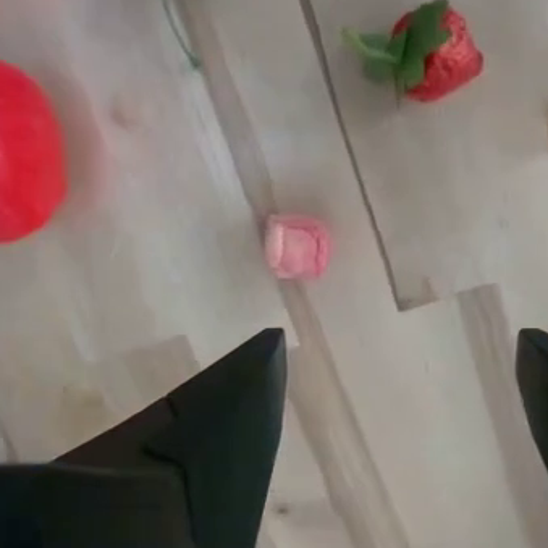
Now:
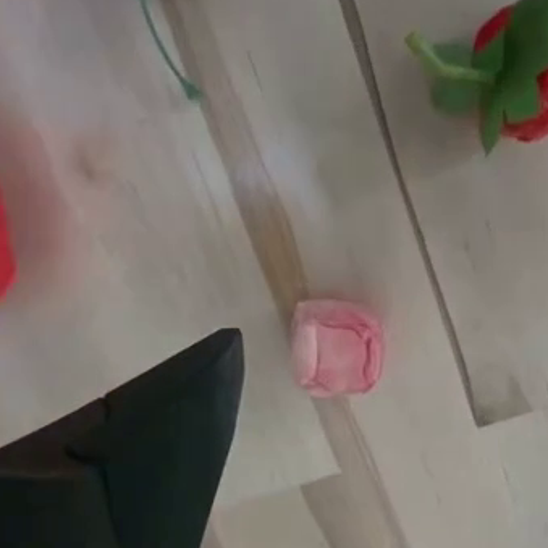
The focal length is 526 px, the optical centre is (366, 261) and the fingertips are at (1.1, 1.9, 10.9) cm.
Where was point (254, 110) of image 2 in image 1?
[239, 77]
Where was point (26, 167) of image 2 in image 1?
[75, 116]
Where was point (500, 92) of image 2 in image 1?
[404, 69]
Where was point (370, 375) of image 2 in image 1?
[320, 262]
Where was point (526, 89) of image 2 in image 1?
[416, 66]
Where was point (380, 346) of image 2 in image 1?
[327, 245]
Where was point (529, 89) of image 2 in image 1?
[418, 66]
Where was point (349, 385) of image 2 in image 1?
[305, 268]
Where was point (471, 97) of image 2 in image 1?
[388, 72]
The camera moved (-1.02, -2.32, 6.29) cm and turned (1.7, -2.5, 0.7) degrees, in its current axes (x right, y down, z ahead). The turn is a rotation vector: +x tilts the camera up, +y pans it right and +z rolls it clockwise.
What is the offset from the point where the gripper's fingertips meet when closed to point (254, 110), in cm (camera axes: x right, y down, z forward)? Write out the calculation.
Match in image 1: (239, 77)
Lens distortion: small
With the camera's turn undone = (239, 77) rotated by (-1.7, 2.5, -0.7) degrees = (262, 97)
Parallax in y = 97 - 110 = -13 px
Pixels from centre = 97 - 261 = -164 px
Depth = (focal length * move down - pixels from centre * move ahead) / parallax = (526 * (-2.32) - (-164) * 6.29) / (-13) = (-1220.32 - (-1031.56)) / (-13) = -188.76 / (-13) = 14.5 cm
Right of the camera = (x - centre x) * depth / focal length = (254 - 366) * 14.5 / 526 = -3.1 cm
Down from the camera = (y - centre y) * depth / focal length = (110 - 261) * 14.5 / 526 = -4.2 cm
Offset = (right, down, depth) - fingertips = (-3.1, -4.2, 14.5) - (1.1, 1.9, 10.9) = (-4.2, -6.1, 3.6) cm
Would the fingertips close on that exact spot? no
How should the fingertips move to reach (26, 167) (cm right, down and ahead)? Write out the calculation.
Match in image 1: (75, 116)
Lens distortion: small
With the camera's turn undone = (75, 116) rotated by (-1.7, 2.5, -0.7) degrees = (105, 139)
Parallax in x = 105 - 26 = 79 px
Pixels from centre = 105 - 366 = -261 px
Depth = (focal length * move right - pixels from centre * move ahead) / parallax = (526 * (-1.02) - (-261) * 6.29) / 79 = (-536.52 - (-1641.69)) / 79 = 1105.17 / 79 = 14.0 cm
Right of the camera = (x - centre x) * depth / focal length = (26 - 366) * 14.0 / 526 = -9.0 cm
Down from the camera = (y - centre y) * depth / focal length = (167 - 261) * 14.0 / 526 = -2.5 cm
Offset = (right, down, depth) - fingertips = (-9.0, -2.5, 14.0) - (1.1, 1.9, 10.9) = (-10.1, -4.4, 3.1) cm
Would the fingertips close on that exact spot? no
